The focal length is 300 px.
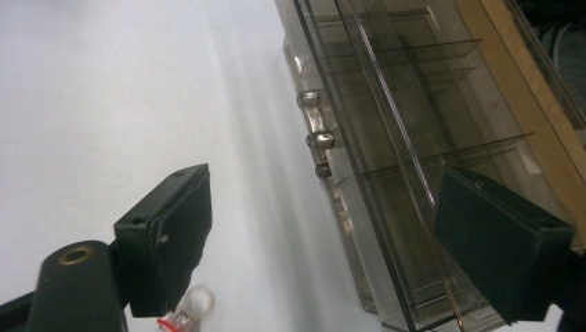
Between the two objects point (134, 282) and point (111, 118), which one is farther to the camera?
point (111, 118)

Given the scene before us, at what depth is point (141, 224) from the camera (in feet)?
0.206

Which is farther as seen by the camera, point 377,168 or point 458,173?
point 377,168

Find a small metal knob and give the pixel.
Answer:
[319, 140]

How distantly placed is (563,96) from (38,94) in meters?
0.356

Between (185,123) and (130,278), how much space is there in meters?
0.190

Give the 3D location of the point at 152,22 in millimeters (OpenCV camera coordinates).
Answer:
(-124, -127, 265)

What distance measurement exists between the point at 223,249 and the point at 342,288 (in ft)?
0.299

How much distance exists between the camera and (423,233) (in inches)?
5.40

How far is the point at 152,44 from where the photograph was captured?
0.258 m

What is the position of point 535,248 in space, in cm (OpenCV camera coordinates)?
(5.0, 1.7, 6.2)

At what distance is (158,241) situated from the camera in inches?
2.55

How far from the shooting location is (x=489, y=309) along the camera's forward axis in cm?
12.7

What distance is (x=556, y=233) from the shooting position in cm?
6.0

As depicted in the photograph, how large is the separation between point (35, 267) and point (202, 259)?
0.103 metres

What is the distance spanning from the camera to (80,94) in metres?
0.232

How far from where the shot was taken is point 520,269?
0.214 ft

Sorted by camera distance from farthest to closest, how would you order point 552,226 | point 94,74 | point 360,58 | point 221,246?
point 94,74 → point 221,246 → point 360,58 → point 552,226
